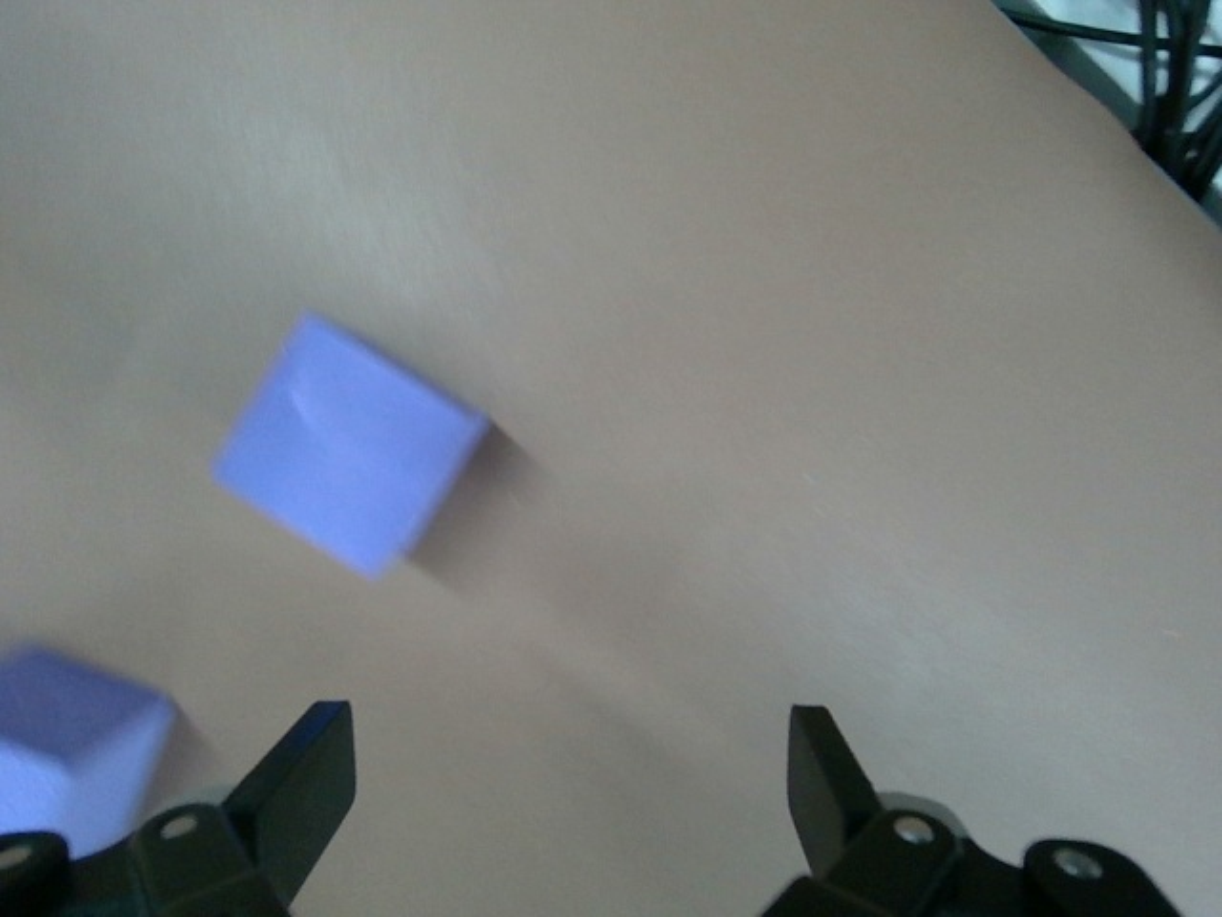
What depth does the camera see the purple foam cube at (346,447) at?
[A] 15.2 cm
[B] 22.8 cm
[B]
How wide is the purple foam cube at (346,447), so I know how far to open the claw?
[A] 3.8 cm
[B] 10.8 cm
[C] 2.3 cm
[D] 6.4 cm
[D]
